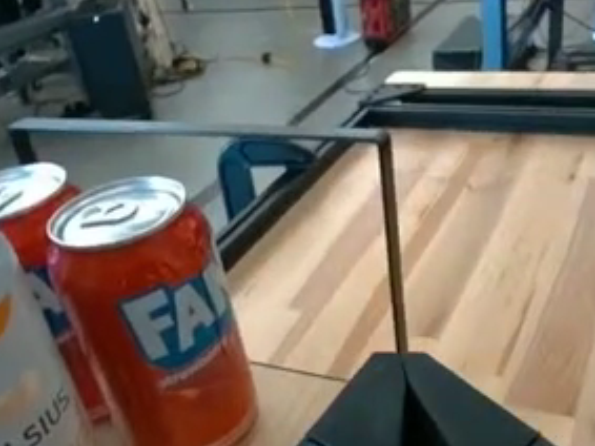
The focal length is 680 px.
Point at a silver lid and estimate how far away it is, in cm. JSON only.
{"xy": [122, 209], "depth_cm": 26.4}
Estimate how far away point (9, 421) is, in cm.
19.1
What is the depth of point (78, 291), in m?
0.251
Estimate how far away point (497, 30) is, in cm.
166.0
